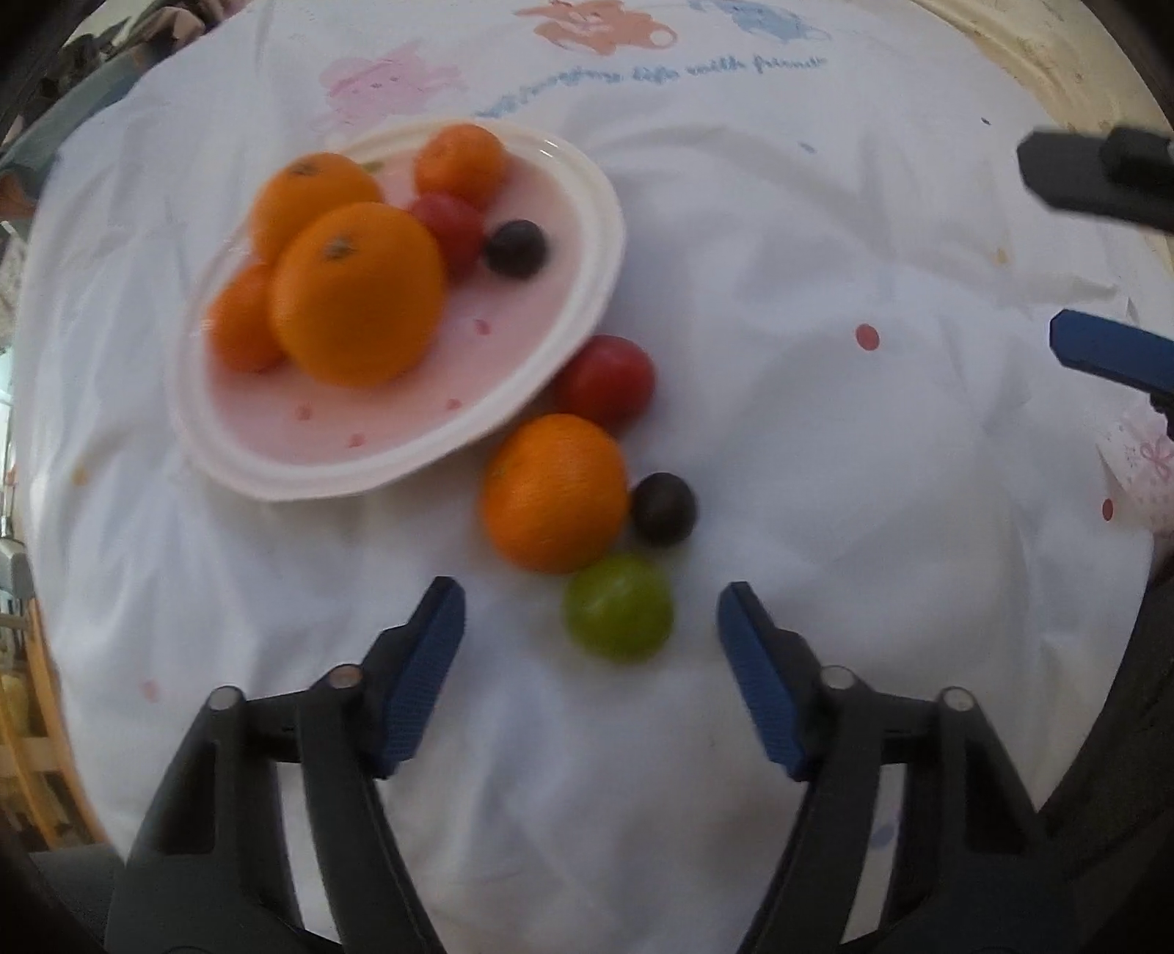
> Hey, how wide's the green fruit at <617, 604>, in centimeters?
roughly 2.9 centimeters
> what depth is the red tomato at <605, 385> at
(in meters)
Roughly 0.131 meters.
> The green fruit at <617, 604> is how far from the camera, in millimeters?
Close to 112 millimeters.
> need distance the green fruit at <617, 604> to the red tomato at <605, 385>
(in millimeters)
roughly 62 millimeters
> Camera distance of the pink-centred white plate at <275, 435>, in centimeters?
It's 13.5 centimeters away.
